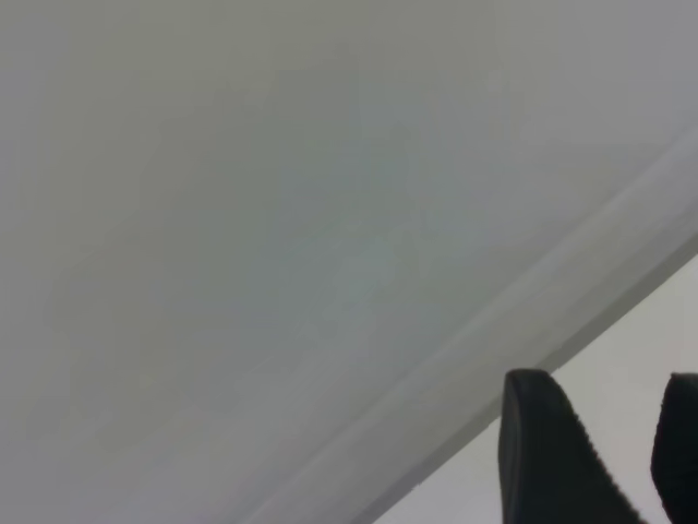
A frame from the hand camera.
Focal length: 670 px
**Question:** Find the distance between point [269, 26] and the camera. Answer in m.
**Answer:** Approximately 0.342 m.

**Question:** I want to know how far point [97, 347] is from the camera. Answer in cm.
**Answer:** Approximately 39.3 cm.

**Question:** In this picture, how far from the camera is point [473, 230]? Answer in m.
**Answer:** Approximately 0.504 m.

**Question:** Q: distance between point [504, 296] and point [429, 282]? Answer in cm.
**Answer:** Approximately 9.3 cm.

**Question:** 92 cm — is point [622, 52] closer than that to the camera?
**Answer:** Yes.

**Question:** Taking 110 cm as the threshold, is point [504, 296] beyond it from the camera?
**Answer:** No.

